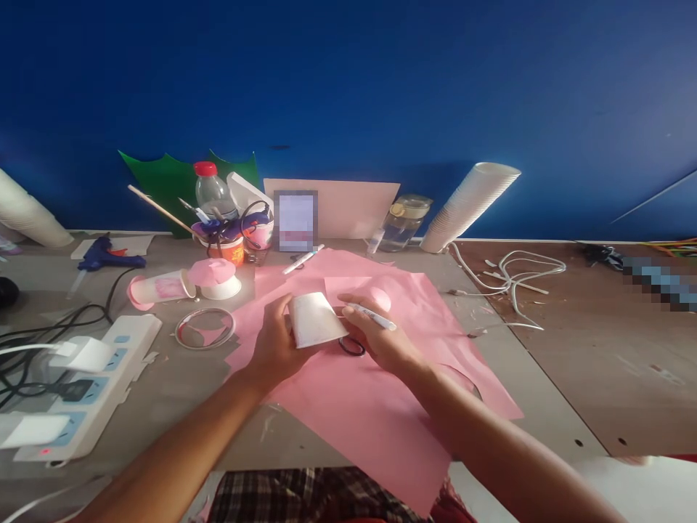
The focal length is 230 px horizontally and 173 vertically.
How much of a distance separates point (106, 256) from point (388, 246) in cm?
59.4

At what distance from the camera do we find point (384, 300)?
1.411 feet

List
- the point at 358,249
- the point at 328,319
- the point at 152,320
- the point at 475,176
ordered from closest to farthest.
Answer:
1. the point at 328,319
2. the point at 152,320
3. the point at 475,176
4. the point at 358,249

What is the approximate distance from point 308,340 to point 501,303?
40.1 centimetres

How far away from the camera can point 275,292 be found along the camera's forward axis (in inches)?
16.06

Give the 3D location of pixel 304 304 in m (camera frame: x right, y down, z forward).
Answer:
(-0.056, 0.070, 0.280)

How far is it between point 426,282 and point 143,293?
50.2cm

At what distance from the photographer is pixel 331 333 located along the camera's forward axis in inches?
10.29

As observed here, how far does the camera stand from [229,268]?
0.348 meters

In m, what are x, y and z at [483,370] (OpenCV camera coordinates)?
(0.189, 0.209, 0.369)

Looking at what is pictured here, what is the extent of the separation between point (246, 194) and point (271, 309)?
29.6cm

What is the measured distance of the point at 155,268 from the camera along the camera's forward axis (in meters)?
0.403

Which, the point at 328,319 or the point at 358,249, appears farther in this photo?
the point at 358,249

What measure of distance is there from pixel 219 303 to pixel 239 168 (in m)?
0.314

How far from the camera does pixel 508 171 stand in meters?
0.427

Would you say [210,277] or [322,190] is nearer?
[210,277]

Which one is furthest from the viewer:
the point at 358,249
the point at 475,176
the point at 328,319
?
the point at 358,249

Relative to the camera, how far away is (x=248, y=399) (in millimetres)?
238

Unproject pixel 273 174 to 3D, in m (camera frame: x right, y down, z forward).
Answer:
(-0.135, -0.209, 0.399)

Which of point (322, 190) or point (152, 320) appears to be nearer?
point (152, 320)

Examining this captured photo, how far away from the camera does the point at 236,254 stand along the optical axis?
41.0 cm

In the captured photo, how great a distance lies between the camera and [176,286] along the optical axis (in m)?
0.323

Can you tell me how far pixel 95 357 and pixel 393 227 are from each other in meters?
0.540
